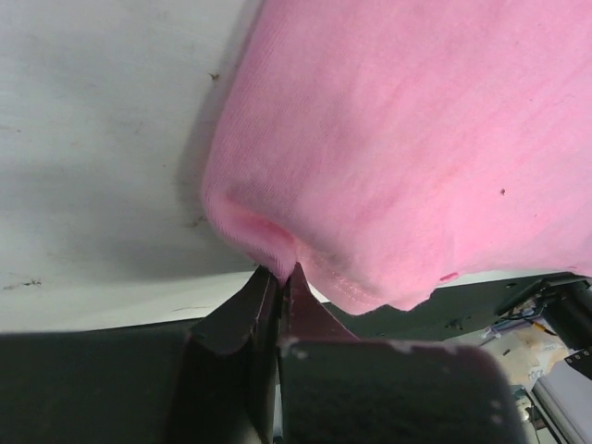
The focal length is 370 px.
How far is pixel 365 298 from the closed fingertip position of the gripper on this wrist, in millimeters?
47

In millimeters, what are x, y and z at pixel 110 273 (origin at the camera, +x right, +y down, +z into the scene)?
(-59, 15, 117)

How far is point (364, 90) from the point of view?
94 mm

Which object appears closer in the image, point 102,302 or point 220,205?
point 220,205

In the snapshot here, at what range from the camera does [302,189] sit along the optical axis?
0.110 metres

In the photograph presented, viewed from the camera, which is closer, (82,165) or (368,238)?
(82,165)

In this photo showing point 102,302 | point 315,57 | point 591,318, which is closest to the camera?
point 315,57

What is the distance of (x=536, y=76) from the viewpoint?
11.4 cm

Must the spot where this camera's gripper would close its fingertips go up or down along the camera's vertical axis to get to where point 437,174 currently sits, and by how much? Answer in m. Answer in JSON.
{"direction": "up", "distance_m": 0.036}

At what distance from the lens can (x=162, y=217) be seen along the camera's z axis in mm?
106

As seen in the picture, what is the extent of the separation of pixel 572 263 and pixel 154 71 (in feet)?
1.173

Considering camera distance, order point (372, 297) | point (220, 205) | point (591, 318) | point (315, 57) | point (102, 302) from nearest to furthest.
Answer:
point (315, 57), point (220, 205), point (102, 302), point (372, 297), point (591, 318)

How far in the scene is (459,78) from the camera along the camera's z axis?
0.103 meters

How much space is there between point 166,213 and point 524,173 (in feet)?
0.497

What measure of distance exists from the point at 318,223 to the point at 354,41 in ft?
0.193

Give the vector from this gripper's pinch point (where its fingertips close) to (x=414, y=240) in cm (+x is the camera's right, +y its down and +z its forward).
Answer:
(5.8, -1.1, 1.1)

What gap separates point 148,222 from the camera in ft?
0.345

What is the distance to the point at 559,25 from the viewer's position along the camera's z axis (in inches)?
3.99

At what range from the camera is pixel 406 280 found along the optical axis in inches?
6.78

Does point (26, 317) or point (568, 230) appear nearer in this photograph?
point (26, 317)

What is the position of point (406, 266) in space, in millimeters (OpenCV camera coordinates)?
(52, 19, 167)

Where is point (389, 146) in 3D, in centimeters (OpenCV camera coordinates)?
(3.0, -2.5, 11.4)

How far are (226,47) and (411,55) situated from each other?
0.156 ft

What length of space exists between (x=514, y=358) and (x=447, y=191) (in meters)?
0.575

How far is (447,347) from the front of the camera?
0.033 meters

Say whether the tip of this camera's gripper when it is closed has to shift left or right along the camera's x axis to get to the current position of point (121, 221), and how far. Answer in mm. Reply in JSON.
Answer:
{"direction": "left", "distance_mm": 43}

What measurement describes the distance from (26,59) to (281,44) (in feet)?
0.155
